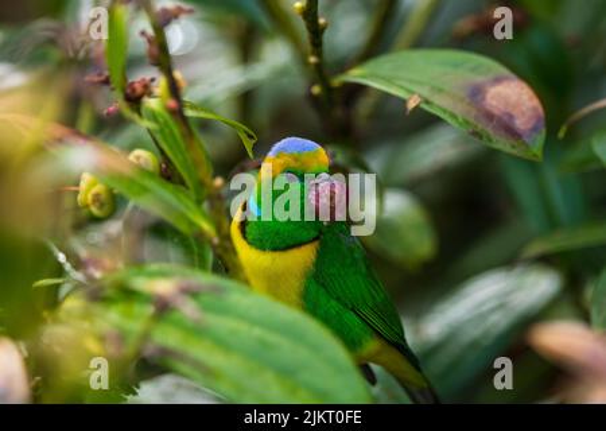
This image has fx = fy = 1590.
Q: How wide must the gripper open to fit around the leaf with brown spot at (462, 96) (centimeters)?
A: About 2.8 centimetres.
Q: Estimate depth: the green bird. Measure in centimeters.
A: About 66.9 centimetres.
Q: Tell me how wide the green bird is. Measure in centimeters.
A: About 4.2 centimetres.
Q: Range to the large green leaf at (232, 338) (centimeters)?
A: About 48.4 centimetres.
